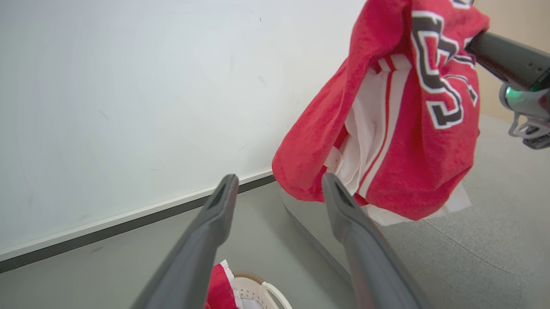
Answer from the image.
Comparing the surface at (121, 236) and the surface at (221, 273), the smaller distance from the camera belongs to the surface at (221, 273).
Measured in 3D, the distance from the surface at (163, 289) to the sofa @ (494, 249) is 477 millimetres.
The estimated depth of the surface at (163, 289) from the camera is 55 millimetres.
The sofa @ (494, 249) appears at a camera distance of 319 millimetres.
